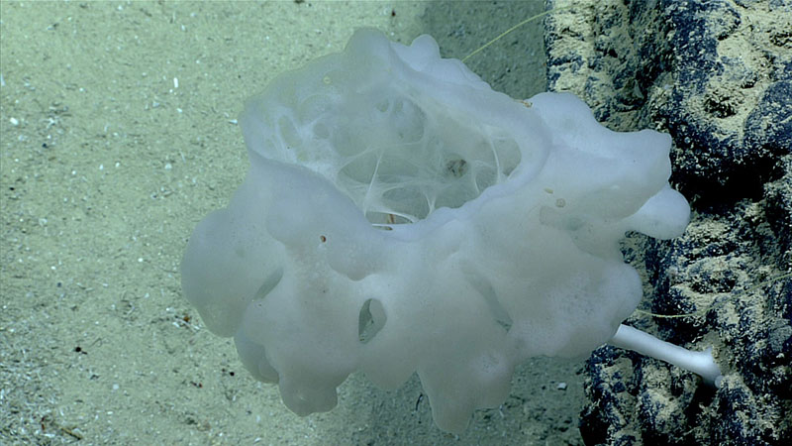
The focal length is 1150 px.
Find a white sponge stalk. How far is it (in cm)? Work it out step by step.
Position in the image: (669, 353)
Edges: (616, 332), (722, 374)
Size in pixels = sqrt((722 - 616)^2 + (374 - 332)^2) = 114 px
Physical size: about 5.8 cm
Depth = focal length * physical size / size in pixels = 1150 * 5.8 / 114 = 58.5 cm
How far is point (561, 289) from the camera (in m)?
0.503
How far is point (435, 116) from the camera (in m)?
0.522
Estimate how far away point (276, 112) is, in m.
0.518
